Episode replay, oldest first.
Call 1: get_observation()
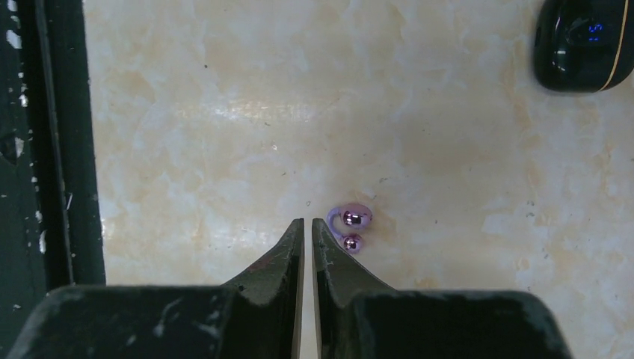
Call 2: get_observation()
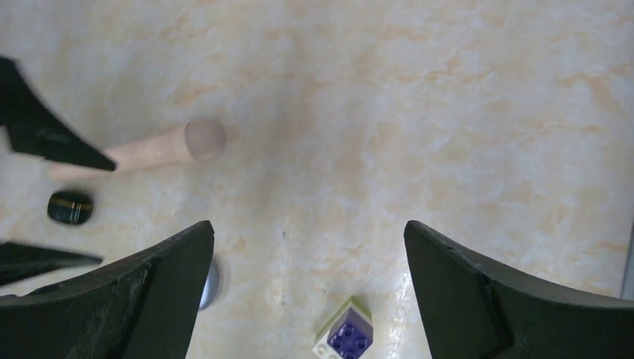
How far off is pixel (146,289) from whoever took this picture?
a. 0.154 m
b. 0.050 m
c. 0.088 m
c
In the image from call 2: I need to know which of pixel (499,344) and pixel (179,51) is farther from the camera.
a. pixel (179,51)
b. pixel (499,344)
a
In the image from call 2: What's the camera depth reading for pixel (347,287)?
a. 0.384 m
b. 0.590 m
a
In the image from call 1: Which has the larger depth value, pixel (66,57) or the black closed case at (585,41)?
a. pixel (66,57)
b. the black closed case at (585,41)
a
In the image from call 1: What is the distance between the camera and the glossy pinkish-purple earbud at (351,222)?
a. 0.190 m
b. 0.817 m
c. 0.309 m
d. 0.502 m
a
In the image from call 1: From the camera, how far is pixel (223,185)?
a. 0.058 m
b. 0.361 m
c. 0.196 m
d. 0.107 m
c
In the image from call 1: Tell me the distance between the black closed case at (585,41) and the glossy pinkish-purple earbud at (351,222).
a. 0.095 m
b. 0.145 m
b
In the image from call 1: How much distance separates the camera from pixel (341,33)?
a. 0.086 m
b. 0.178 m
b
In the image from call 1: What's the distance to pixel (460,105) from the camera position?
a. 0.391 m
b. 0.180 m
b
